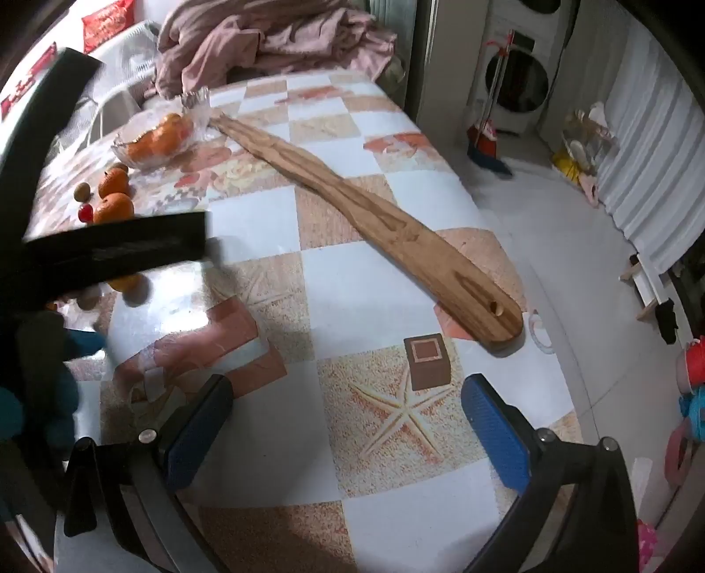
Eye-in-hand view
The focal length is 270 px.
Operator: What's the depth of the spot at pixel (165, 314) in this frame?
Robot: 0.136 m
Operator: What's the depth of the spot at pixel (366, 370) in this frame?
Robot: 0.123 m
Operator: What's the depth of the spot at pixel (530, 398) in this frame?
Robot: 0.112 m
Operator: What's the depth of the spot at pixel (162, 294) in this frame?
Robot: 0.142 m
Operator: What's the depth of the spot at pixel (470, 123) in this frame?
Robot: 1.038 m
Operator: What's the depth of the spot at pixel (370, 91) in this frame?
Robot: 0.290 m
